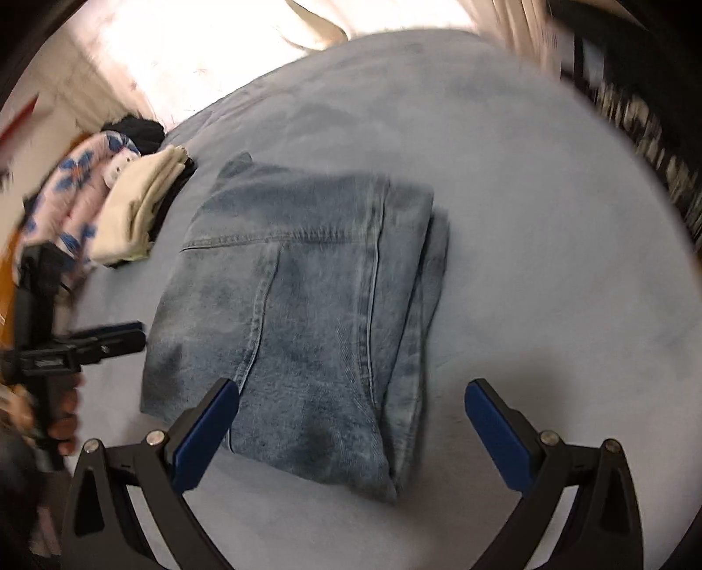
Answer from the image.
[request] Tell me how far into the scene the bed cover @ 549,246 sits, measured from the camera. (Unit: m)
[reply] about 0.172 m
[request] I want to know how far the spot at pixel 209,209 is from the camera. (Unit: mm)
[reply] about 263 mm
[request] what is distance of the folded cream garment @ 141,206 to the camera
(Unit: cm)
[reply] about 39.7 cm
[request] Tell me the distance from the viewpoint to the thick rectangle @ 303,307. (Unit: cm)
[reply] about 18.8 cm
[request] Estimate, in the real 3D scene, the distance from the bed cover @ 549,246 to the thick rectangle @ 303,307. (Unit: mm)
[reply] about 202 mm
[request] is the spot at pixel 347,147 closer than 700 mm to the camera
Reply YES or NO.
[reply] YES
